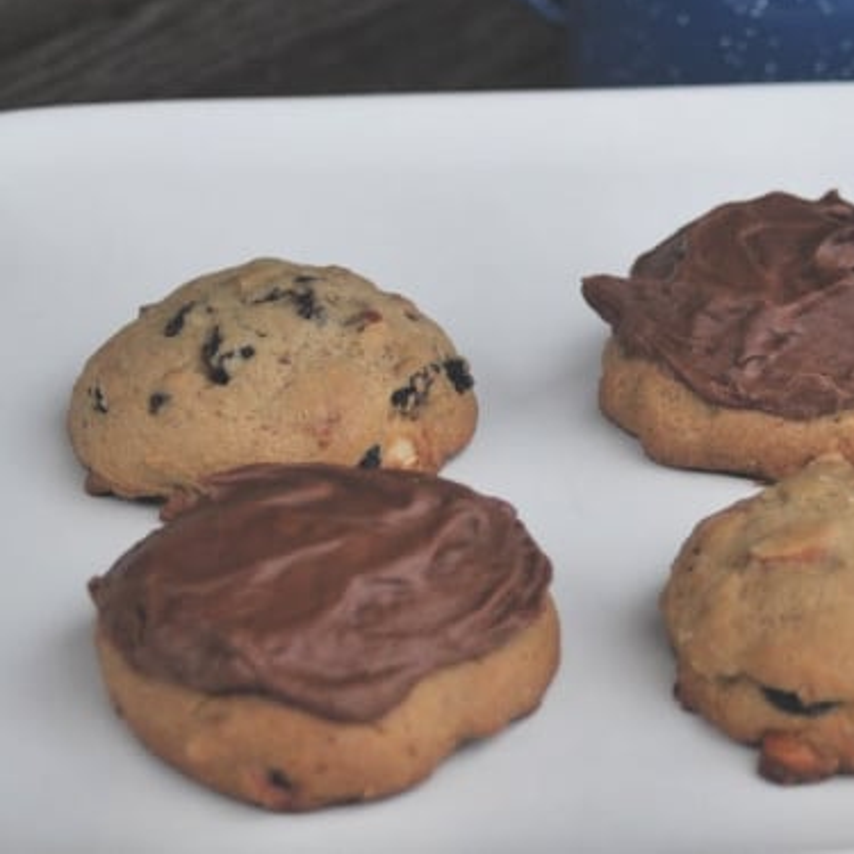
Operator: Need to know how long the chocolate frosting near (322, 584) is before moving on. [mm] Answer in JSON.
Robot: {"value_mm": 63}
